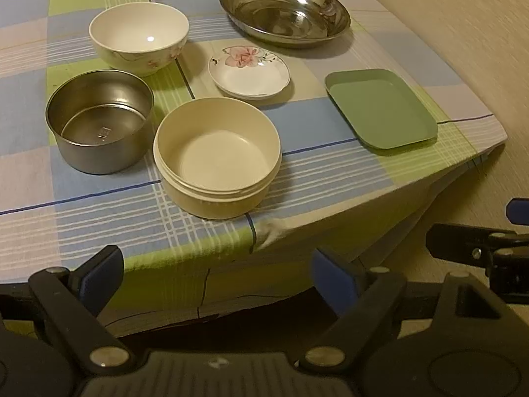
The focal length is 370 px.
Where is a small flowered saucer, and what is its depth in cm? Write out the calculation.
Pixel: (249, 76)
Endpoints: (208, 63), (289, 83)
Size in pixels = √((289 − 208)² + (83 − 63)²) = 83 px
Actual size ≈ 10.7 cm
Distance from the camera = focal length × actual size / size in pixels = 370 × 10.7 / 83 = 47.7 cm
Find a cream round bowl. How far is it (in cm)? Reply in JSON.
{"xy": [217, 157], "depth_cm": 38.7}
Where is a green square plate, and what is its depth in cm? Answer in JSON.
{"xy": [381, 108], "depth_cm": 46.4}
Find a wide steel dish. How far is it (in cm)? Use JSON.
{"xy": [284, 10], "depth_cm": 59.3}
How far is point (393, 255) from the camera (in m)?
0.805
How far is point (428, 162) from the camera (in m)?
0.413
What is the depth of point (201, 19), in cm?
56.4
